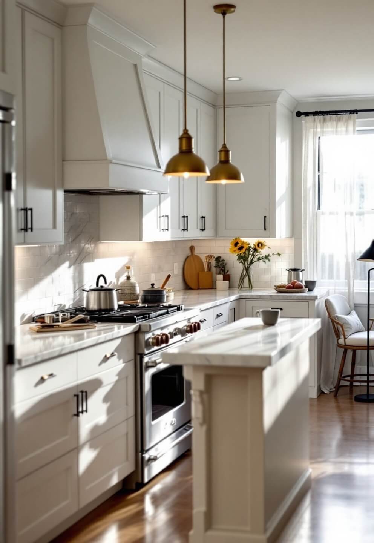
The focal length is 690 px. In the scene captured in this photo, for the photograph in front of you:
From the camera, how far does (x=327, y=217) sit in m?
6.84

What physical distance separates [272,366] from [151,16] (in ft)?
7.47

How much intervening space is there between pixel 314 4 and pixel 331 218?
3.13 m

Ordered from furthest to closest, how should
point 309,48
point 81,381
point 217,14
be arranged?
point 309,48 > point 217,14 > point 81,381

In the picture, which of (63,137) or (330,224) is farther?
(330,224)

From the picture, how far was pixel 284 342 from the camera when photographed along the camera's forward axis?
3.21 meters

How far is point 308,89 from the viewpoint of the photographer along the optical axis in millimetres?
6332

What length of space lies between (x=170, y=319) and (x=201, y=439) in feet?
4.48

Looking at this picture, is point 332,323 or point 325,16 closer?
point 325,16

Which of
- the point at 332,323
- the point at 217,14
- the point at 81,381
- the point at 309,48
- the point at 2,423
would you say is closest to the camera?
the point at 2,423

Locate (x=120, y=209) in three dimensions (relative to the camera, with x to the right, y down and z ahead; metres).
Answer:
(-0.47, -0.44, 4.88)

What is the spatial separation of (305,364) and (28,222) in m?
1.82

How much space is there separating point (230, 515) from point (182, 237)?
9.75 ft

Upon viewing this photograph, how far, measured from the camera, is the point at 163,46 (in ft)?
15.7

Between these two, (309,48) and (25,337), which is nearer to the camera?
(25,337)

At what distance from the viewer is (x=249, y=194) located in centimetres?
651

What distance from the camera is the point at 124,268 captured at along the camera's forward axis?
5359 millimetres

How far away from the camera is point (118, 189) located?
4.15m

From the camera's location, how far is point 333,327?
6.37m

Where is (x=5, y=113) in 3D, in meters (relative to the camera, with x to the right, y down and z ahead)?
(-0.73, -0.64, 2.78)

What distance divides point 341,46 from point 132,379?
276cm

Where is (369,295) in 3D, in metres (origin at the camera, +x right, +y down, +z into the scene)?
(1.69, 0.23, 6.37)

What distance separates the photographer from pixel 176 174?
3.24 m
